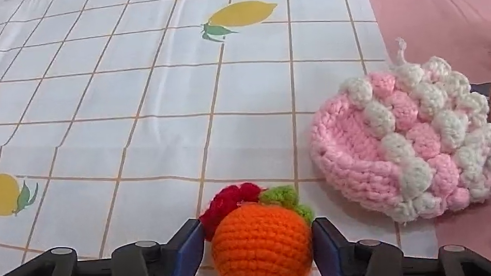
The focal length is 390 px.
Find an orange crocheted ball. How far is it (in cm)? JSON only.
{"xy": [262, 251], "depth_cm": 13.2}
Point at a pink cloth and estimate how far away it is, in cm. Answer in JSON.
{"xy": [443, 1], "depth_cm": 30.5}
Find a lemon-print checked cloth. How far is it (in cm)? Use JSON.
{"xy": [81, 109], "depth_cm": 24.9}
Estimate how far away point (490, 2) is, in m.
0.306
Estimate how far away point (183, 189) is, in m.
0.203
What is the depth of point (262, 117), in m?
0.232
